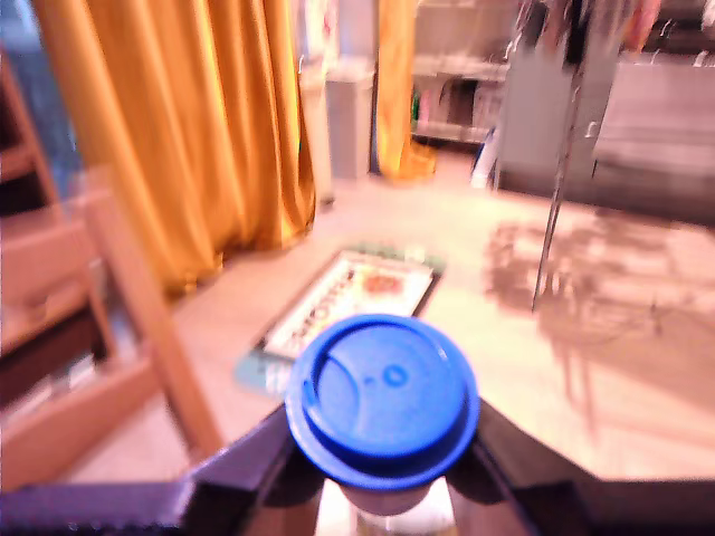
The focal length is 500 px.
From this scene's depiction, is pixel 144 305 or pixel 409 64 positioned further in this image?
pixel 409 64

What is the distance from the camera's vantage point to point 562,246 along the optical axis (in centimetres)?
197.7

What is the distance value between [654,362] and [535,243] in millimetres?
693

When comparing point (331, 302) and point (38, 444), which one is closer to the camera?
point (38, 444)

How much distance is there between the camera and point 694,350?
4.787 ft

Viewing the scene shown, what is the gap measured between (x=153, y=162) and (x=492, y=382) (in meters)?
1.162

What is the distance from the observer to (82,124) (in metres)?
1.262

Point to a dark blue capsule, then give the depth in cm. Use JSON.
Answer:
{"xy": [383, 409], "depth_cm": 9.3}

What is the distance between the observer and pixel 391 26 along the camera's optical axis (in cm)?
222.6

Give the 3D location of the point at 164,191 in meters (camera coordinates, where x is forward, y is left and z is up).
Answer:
(1.554, 0.602, 0.249)

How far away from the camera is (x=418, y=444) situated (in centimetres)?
8.7

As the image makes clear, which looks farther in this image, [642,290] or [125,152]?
[642,290]

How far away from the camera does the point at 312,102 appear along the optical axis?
207.2cm

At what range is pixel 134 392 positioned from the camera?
17.24 inches

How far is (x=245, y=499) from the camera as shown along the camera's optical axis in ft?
0.223

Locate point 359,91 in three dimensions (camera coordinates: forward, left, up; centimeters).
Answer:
(226.5, 0.7, 81.5)

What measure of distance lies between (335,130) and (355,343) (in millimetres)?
2377

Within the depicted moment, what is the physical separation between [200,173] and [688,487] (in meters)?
1.749
